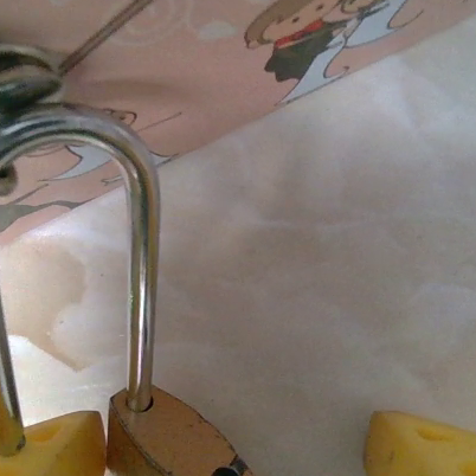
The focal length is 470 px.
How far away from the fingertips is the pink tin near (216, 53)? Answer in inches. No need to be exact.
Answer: Distance is 3 in.
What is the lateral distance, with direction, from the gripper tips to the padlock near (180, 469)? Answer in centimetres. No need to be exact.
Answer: Maybe 1 cm left.
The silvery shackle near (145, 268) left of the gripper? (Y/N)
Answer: Y
